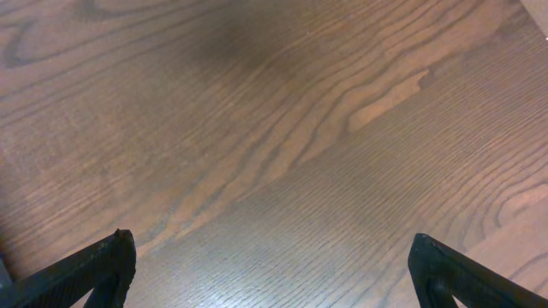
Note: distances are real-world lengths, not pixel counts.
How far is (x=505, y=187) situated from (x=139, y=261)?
16.36 inches

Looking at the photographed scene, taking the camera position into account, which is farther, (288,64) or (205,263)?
(288,64)

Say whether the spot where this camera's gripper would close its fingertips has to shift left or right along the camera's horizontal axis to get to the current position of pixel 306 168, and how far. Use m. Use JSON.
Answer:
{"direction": "right", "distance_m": 0.039}

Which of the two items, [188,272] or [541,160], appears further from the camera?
[541,160]

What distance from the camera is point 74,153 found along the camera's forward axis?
0.292 m

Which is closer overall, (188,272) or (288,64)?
(188,272)

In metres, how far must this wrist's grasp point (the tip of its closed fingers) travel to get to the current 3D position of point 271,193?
0.207

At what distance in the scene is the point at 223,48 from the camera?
12.37 inches

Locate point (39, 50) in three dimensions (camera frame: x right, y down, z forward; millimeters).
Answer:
(-253, -111, 300)

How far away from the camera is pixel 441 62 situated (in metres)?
0.330

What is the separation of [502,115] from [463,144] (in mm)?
62

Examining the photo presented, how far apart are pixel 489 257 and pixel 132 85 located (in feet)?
1.450

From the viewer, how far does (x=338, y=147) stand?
311 mm

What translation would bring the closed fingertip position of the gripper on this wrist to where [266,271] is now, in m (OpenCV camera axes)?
(-0.005, 0.091, 0.198)

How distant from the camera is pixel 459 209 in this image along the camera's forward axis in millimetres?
313

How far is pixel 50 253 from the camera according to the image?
281 millimetres

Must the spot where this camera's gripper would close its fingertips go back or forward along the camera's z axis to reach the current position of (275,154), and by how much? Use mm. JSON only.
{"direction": "forward", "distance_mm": 211}

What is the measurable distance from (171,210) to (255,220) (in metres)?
0.089

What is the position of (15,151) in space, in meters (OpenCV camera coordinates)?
(-0.268, -0.001, 0.288)

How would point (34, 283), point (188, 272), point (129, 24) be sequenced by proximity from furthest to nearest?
1. point (129, 24)
2. point (188, 272)
3. point (34, 283)

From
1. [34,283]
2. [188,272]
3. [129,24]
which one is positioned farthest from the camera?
[129,24]

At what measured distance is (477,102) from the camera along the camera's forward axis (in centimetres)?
32.8

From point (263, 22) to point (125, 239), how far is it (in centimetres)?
29.4

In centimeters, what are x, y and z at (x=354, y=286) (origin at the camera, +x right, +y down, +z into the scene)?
(9.0, 14.3, 29.7)

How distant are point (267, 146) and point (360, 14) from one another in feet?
0.635

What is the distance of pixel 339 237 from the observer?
0.301m

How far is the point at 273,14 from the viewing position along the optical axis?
1.057 feet
